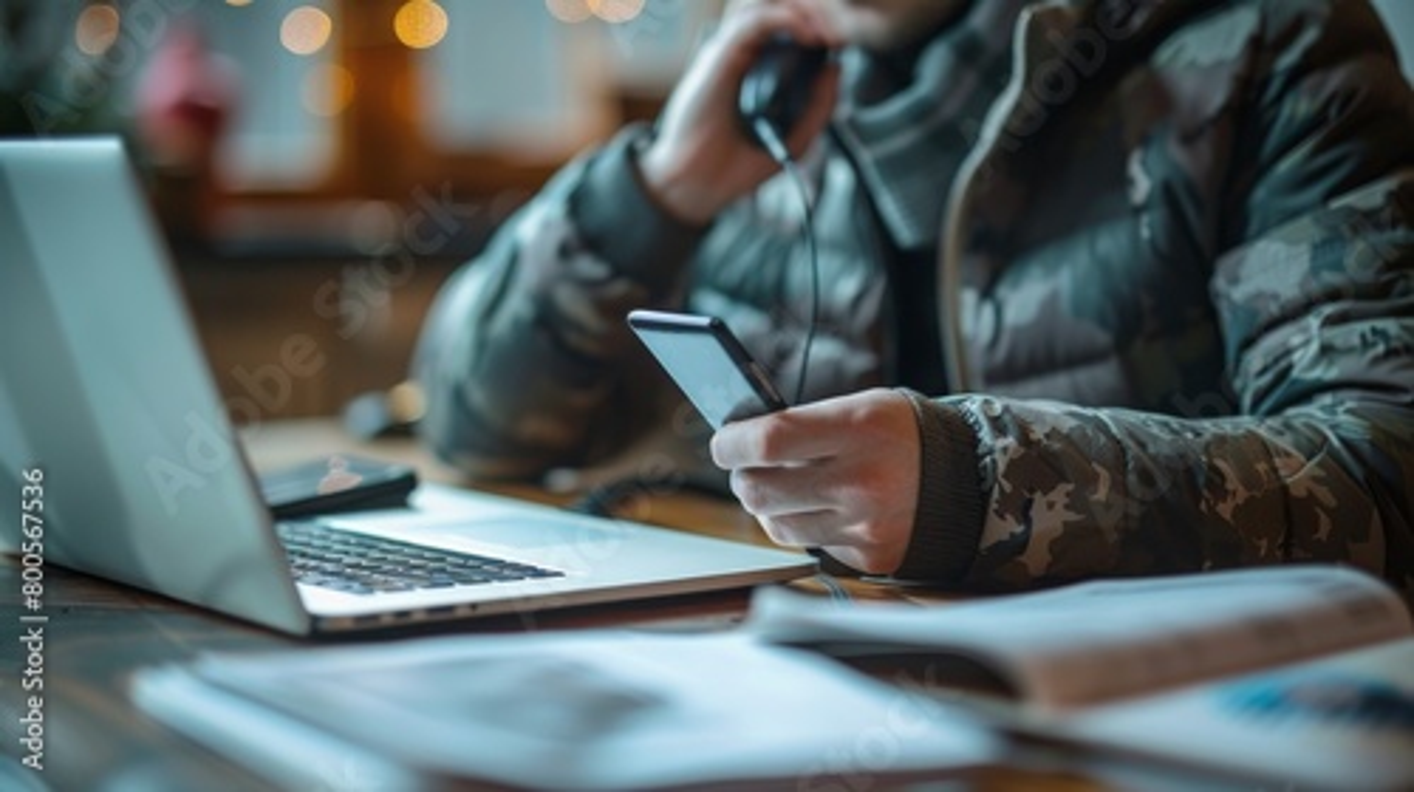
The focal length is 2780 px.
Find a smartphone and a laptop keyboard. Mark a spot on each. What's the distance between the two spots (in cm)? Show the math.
Smartphone: at (708, 366), depth ~ 135.7 cm
Laptop keyboard: at (388, 564), depth ~ 142.9 cm
Gap across the image ~ 19.3 cm
Depth gap = 142.9 - 135.7 = 7.2 cm
Total distance = sqrt(gap across the image**2 + depth gap**2) = sqrt(19.3**2 + 7.2**2) = 20.6 cm
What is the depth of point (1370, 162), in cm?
159.9
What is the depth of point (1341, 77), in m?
1.627
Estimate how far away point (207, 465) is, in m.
1.279
